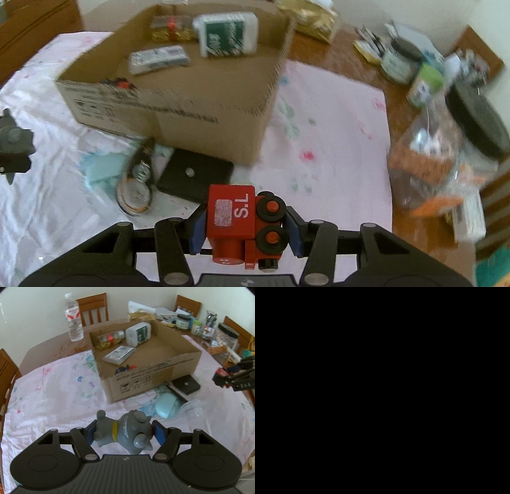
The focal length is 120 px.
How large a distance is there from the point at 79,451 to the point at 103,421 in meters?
0.07

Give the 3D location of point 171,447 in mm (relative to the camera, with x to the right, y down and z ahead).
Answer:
(29, 34, 68)

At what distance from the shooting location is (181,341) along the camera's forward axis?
0.30m

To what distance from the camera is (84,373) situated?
31.5 centimetres

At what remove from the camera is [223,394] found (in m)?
0.26

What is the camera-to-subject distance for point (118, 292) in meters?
0.90

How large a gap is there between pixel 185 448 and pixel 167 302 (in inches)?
64.84

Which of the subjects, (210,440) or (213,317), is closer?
(210,440)

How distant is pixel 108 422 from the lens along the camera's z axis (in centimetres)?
13.5

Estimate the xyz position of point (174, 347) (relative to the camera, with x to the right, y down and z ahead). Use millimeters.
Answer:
(156, -149, 338)

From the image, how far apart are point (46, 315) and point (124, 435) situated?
1.33 m

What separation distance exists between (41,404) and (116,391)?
0.686ft

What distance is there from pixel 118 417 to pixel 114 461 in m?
0.18

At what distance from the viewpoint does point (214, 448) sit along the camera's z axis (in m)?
0.05

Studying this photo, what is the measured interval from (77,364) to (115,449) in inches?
10.79

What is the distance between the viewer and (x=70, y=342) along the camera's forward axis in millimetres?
446

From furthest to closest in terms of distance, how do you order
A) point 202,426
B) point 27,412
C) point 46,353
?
1. point 46,353
2. point 27,412
3. point 202,426

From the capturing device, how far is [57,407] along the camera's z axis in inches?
9.77

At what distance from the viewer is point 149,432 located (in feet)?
0.41

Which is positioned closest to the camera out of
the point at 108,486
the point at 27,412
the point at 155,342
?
the point at 108,486

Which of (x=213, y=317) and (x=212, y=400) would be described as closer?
(x=212, y=400)

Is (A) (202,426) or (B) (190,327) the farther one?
(B) (190,327)

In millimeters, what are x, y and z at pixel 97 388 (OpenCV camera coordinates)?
(-70, -12, 280)
